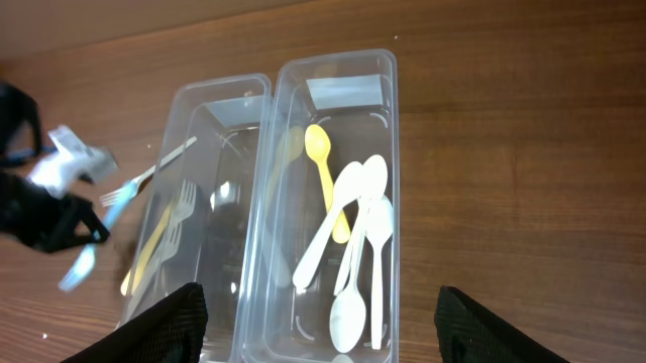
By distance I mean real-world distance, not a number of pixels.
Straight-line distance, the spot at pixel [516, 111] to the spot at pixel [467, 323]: 0.387 m.
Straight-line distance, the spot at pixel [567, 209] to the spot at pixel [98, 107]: 0.731 m.
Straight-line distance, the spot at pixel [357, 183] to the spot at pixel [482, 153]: 0.149 m.
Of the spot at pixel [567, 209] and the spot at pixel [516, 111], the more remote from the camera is the spot at pixel [516, 111].
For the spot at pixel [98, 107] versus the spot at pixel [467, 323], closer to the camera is the spot at pixel [467, 323].
